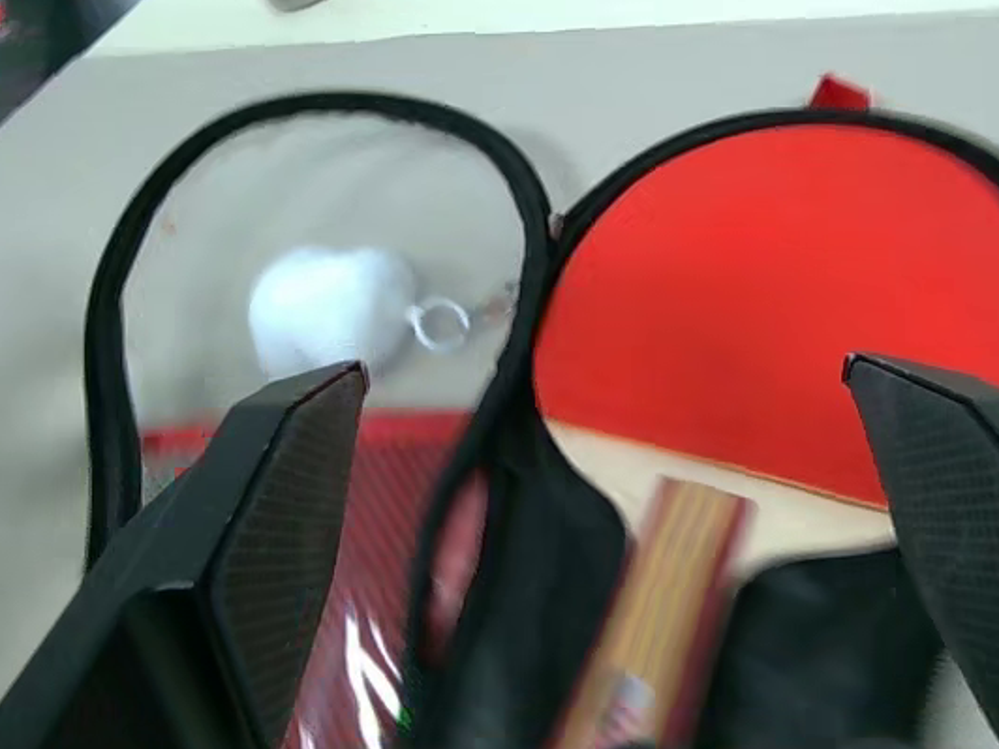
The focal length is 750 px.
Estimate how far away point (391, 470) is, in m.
0.239
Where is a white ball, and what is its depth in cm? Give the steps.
Location: (329, 306)
Edges: (248, 313), (406, 313)
Size in the image = 406 − 248 = 158 px
True size ≈ 5.6 cm
Depth = focal length × true size / size in the image = 750 × 5.6 / 158 = 26.6 cm
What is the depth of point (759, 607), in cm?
18.9
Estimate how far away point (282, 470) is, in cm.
7.4
